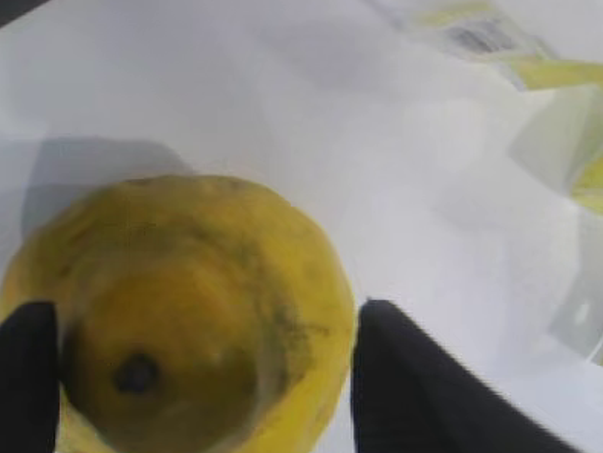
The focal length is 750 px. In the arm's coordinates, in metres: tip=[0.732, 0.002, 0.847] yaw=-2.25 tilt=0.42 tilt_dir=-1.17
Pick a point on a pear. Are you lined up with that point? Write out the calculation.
Pear: pixel (192, 395)
Going straight down, the gripper lands at: (207, 354)
Gap right in the picture ~ -0.006 m
Gap up in the picture ~ -0.001 m
Picture right, in the arm's axes = (cos(yaw), sin(yaw)) = (cos(-2.25), sin(-2.25)) = (-0.628, -0.778)
Picture up, in the arm's axes = (-sin(yaw), cos(yaw)) = (0.778, -0.628)
Move = gap right * picture right + gap up * picture up = -0.006 * (-0.628, -0.778) + (-0.001) * (0.778, -0.628) = (0.003, 0.005) m
Goal = tip + move = (0.732, 0.002) + (0.003, 0.005) = (0.735, 0.007) m
Distance to move = sqrt(0.003**2 + 0.005**2) = 0.006 m
Lined up (within 0.02 m)? 0.006 < 0.02, so yes
